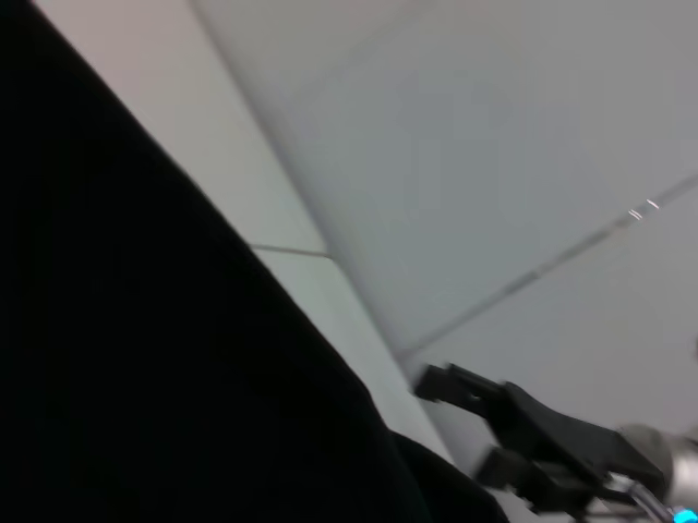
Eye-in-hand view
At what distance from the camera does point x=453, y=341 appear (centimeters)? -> 80.1
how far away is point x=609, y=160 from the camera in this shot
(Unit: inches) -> 29.3
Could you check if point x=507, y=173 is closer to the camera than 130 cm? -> Yes.
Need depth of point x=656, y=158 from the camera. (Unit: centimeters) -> 72.6
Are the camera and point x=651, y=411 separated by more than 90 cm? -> No.
